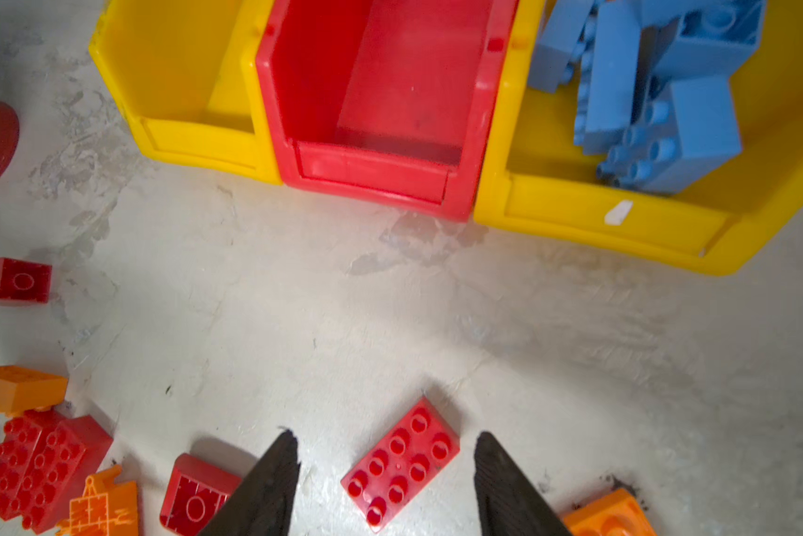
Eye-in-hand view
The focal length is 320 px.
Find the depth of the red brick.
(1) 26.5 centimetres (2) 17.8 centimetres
(2) 17.8 centimetres
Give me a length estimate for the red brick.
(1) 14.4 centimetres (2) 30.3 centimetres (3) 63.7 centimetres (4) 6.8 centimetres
(4) 6.8 centimetres
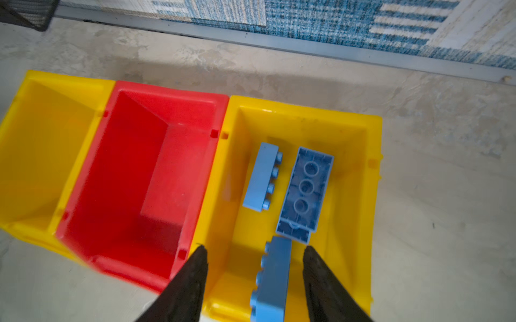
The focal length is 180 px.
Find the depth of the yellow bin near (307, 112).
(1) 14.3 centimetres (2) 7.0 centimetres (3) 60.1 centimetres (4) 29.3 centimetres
(1) 14.3 centimetres
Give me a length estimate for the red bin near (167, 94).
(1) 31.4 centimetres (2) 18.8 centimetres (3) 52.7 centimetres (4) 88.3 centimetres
(2) 18.8 centimetres
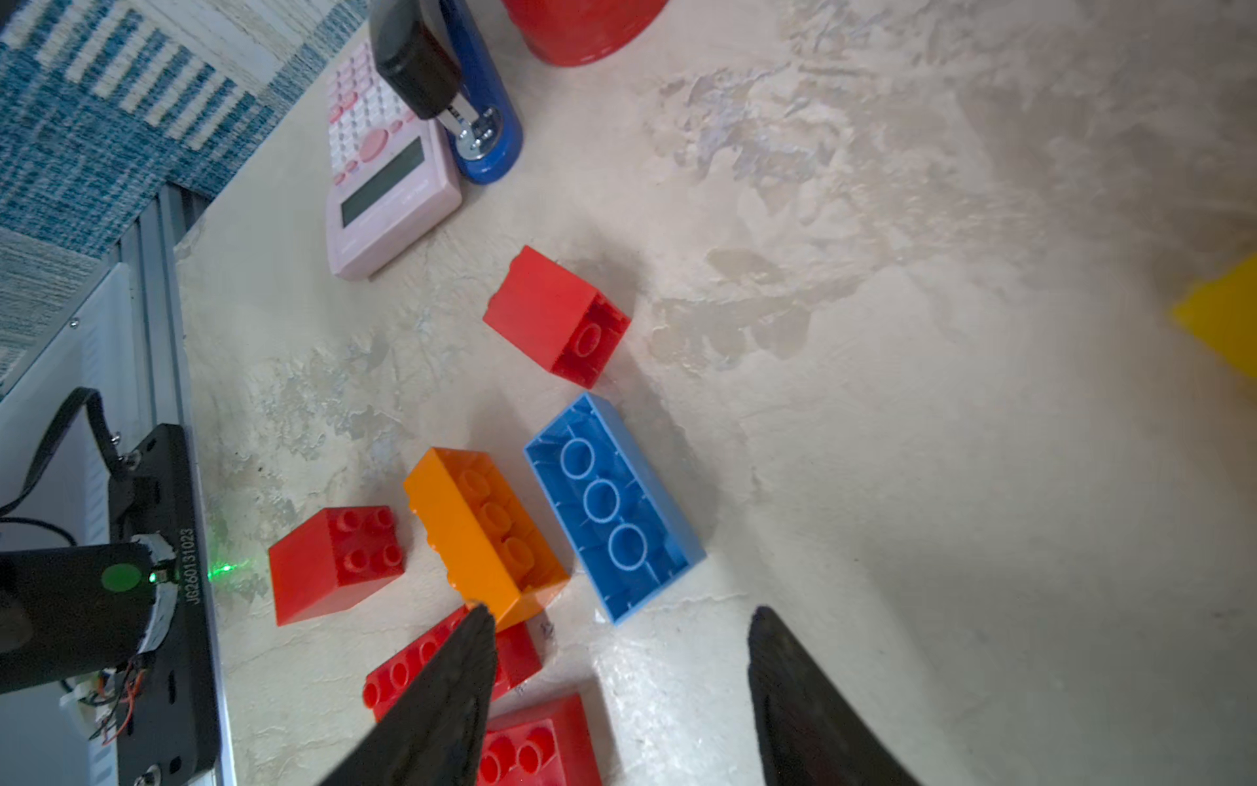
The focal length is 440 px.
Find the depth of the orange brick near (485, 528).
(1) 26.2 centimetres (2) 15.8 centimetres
(2) 15.8 centimetres
